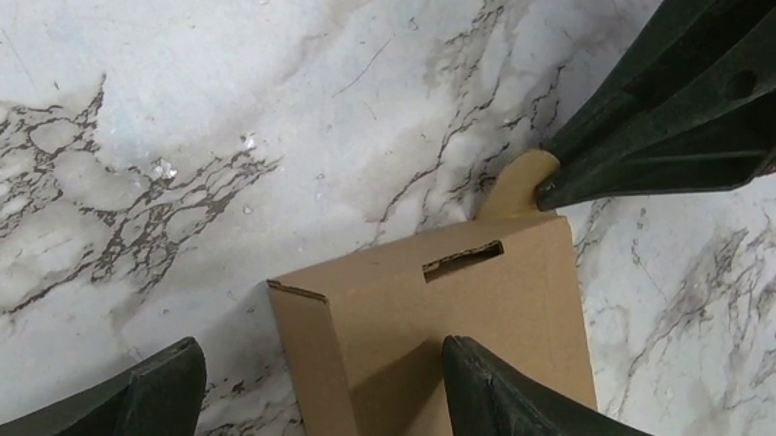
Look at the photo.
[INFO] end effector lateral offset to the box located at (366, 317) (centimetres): right 1.2
